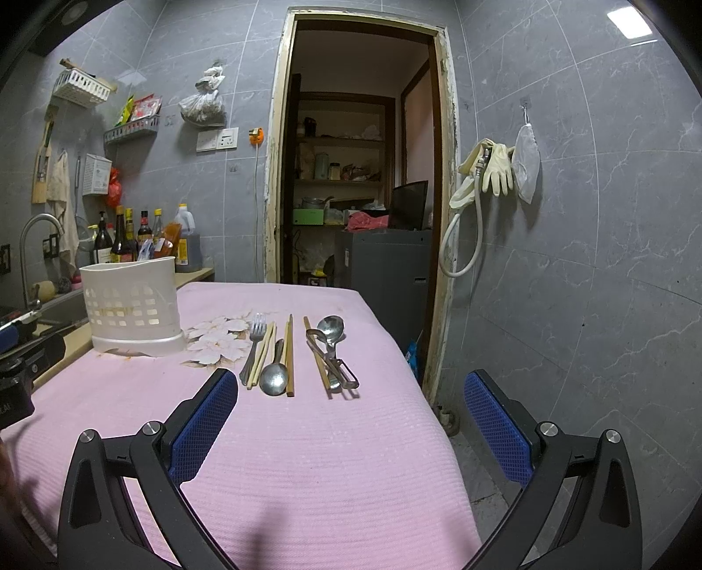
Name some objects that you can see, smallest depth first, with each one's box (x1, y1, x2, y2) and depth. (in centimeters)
1. metal spoon: [258, 339, 289, 396]; 26.7 cm
2. white plastic basket: [81, 257, 186, 356]; 27.7 cm
3. wooden chopstick: [247, 321, 276, 390]; 27.7 cm
4. metal spoon: [317, 315, 344, 358]; 37.8 cm
5. metal fork: [240, 313, 266, 385]; 40.6 cm
6. clear plastic bag: [512, 124, 540, 204]; 60.8 cm
7. clear plastic bag: [179, 66, 226, 127]; 71.0 cm
8. white rubber glove: [482, 144, 514, 196]; 72.4 cm
9. clear plastic bag: [137, 239, 154, 261]; 72.8 cm
10. metal faucet: [475, 147, 491, 190]; 80.3 cm
11. white rubber glove: [449, 139, 495, 210]; 89.0 cm
12. black monitor: [388, 180, 428, 230]; 158.4 cm

